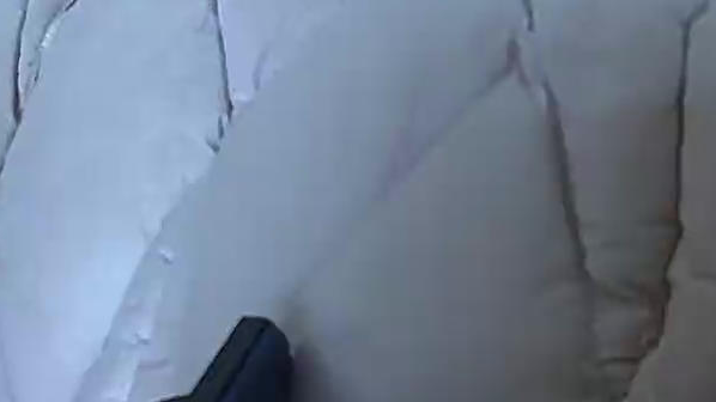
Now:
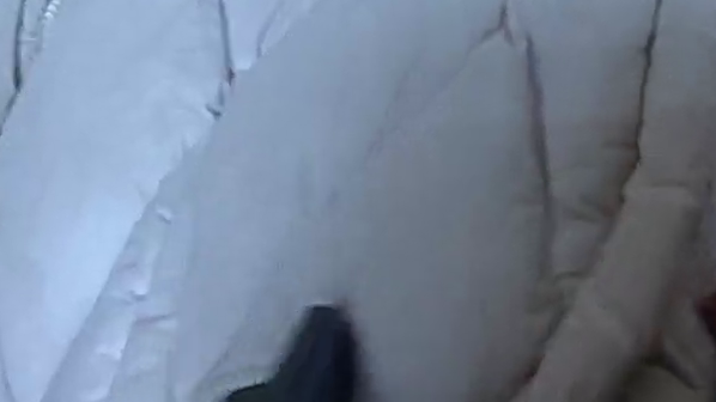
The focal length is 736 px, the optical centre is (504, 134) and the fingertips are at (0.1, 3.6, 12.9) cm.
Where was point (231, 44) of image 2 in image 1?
[229, 74]
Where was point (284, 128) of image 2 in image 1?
[286, 165]
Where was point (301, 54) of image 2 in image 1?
[301, 85]
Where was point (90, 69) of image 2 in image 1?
[89, 101]
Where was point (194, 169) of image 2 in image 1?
[194, 207]
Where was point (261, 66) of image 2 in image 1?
[260, 98]
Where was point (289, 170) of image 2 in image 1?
[292, 211]
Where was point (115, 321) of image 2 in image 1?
[122, 365]
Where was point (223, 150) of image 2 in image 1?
[223, 187]
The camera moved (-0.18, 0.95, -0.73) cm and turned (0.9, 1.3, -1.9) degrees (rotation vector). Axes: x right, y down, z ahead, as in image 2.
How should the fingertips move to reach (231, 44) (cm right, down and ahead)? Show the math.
Match in image 1: (229, 74)
Lens distortion: large, but it mostly cancels out here
Corrected for the turn = (229, 74) rotated by (-0.9, -1.3, 1.9) degrees = (212, 76)
Shift in y = 76 − 44 = 32 px
Pixels from centre = 76 − 134 = -58 px
Depth = (focal length × move down − pixels from centre × move ahead) ÷ shift = (736 × 0.95 − (-58) × (-0.73)) ÷ 32 = (699.2 − 42.34) ÷ 32 = 656.86 ÷ 32 = 20.5 cm
Right of the camera ≈ -8.0 cm
Down from the camera ≈ -2.7 cm
From the fingertips = (right, down, depth) − fingertips = (-8.0, -2.7, 20.5) − (0.1, 3.6, 12.9) = (-8.1, -6.3, 7.6) cm
If I closed now, would that point be between the fingertips? no
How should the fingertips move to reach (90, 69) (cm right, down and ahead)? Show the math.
Match in image 1: (89, 101)
Lens distortion: too large to triangulate
Estimated depth ≈ 20.7 cm
Right of the camera ≈ -13.2 cm
Down from the camera ≈ -2.1 cm
From the fingertips = (right, down, depth) − fingertips = (-13.2, -2.1, 20.7) − (0.1, 3.6, 12.9) = (-13.3, -5.7, 7.8) cm
If I closed now, would that point be between the fingertips? no
